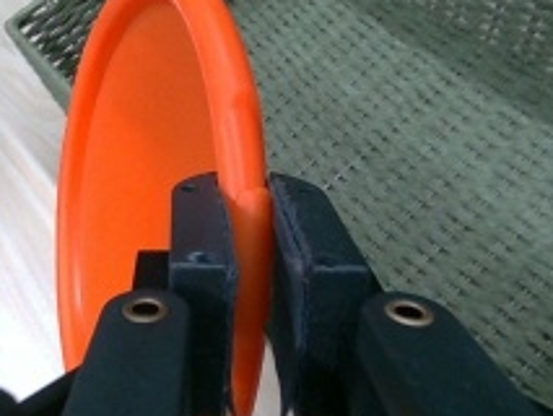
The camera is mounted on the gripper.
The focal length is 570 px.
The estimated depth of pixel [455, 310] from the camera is 0.349 m.
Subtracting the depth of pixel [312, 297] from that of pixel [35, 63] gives 0.258 m.
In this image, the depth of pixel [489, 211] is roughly 0.374 m.
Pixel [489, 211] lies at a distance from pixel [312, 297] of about 0.324 m.
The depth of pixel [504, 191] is 0.378 m.
